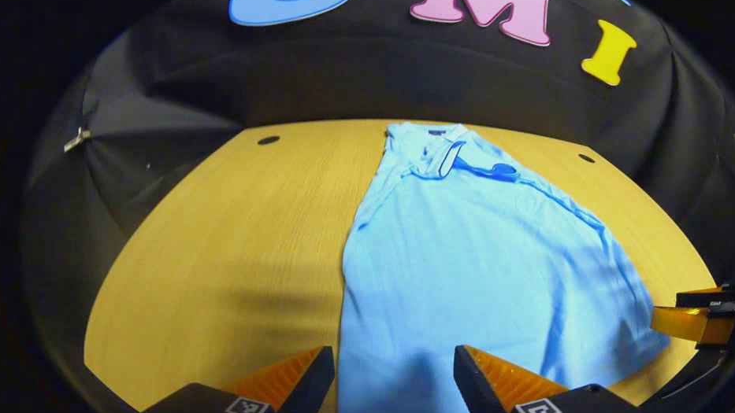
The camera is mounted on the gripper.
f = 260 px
What is the depth value of the single light-blue shirt at pixel [469, 265]? In millimeters, please. Roughly is fine. Write numbers in words. Answer 'none' if you can't see it.

two hundred twenty-seven millimetres

Could you estimate how far the light wooden worktop at pixel [224, 234] is from the camera? In millimeters, please. Roughly is fine. Write numbers in words. Answer 'none' if you can't see it.

two hundred eighty-five millimetres

What's the depth to point [356, 199]? In millimeters, please. Roughly is fine. Write numbers in words.

three hundred thirty-one millimetres

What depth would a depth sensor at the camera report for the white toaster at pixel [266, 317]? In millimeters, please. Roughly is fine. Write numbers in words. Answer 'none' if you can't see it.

none

Does point [560, 184] sit beyond the 900 millimetres mark from the camera?

no

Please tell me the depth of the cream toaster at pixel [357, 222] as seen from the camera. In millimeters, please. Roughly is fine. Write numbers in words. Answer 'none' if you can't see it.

none

